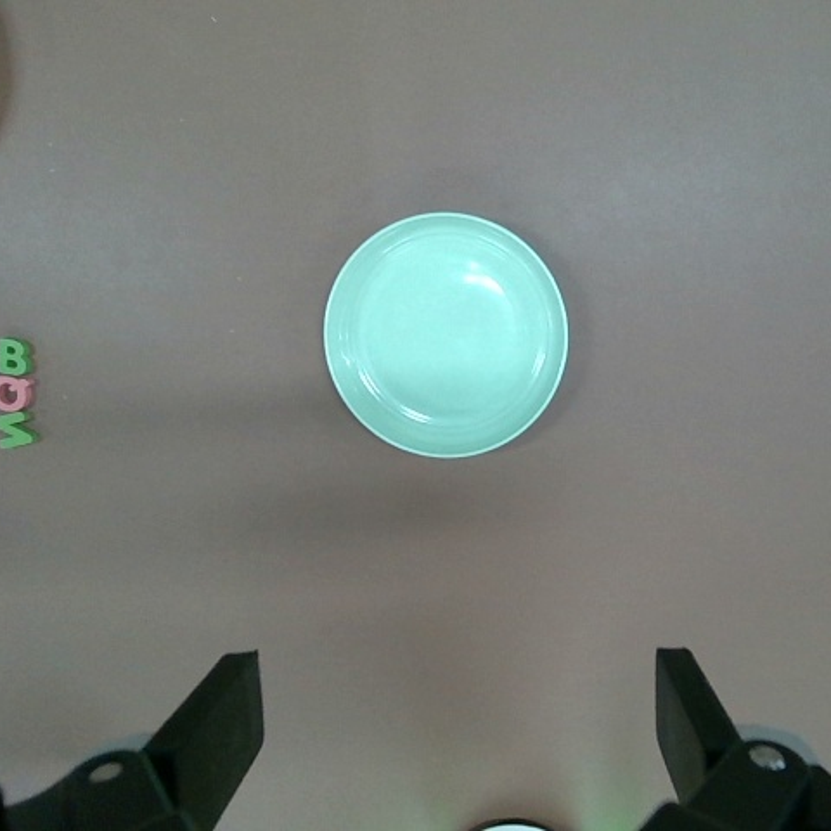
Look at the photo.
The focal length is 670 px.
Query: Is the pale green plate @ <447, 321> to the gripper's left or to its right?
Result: Left.
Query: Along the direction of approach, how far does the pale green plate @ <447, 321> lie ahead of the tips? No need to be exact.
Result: 41 centimetres.
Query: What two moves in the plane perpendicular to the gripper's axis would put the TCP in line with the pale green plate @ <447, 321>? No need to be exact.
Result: 3 centimetres to the left, 9 centimetres up.
